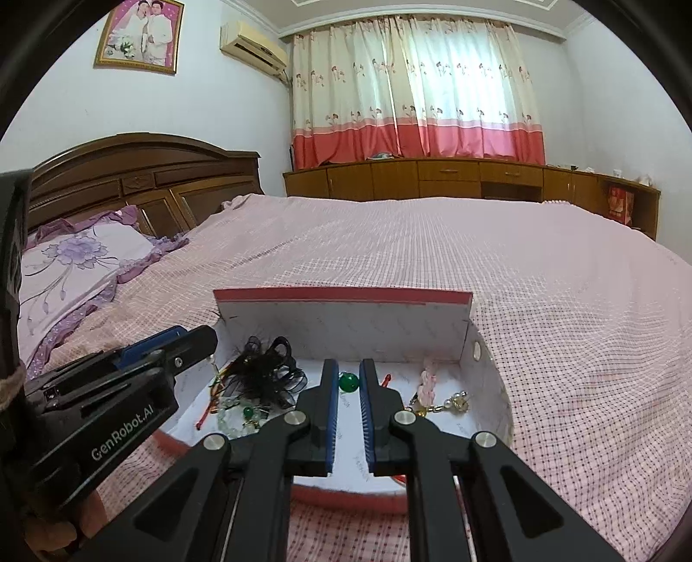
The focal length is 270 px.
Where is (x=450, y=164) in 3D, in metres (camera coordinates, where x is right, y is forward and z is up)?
(0.820, 1.794, 1.087)

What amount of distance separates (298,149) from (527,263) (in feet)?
7.457

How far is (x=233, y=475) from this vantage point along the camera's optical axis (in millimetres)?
60

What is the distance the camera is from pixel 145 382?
0.072m

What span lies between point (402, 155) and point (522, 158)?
45.09 inches

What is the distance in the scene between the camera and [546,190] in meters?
1.607

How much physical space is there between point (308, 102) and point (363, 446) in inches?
104.59

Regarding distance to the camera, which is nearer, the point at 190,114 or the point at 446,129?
the point at 190,114

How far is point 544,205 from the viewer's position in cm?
92.7

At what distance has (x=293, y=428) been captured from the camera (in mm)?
73

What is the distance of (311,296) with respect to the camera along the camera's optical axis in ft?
0.831

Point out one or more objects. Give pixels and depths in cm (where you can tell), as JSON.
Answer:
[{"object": "pink charm", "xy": [427, 381], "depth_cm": 22.1}, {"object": "black ribbon hair clip", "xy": [264, 374], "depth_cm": 22.1}, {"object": "round green bead", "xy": [348, 382]}]

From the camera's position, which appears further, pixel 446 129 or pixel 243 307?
pixel 446 129

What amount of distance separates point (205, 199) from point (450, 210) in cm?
111.5

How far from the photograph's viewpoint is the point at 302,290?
25.2 cm

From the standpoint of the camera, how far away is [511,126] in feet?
5.615

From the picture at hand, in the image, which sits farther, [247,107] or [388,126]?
[388,126]

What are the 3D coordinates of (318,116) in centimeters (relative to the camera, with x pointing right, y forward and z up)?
(-26.5, 198.1, 167.5)
